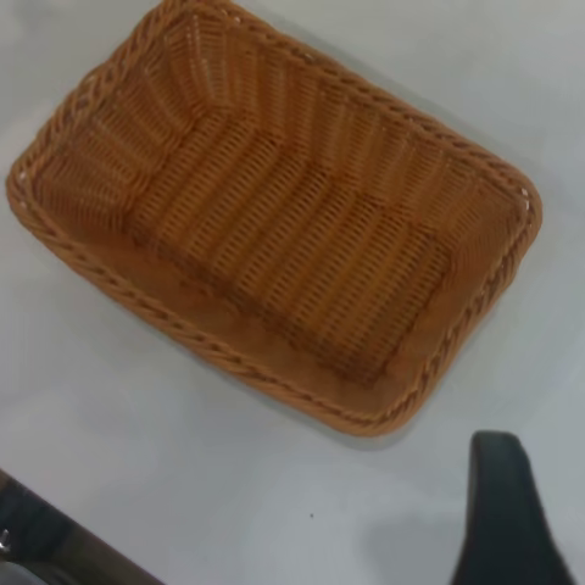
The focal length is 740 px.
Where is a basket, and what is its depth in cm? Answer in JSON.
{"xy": [299, 226], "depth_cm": 56.2}
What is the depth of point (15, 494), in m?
0.52
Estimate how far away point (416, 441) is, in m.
0.52
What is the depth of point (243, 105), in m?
0.57
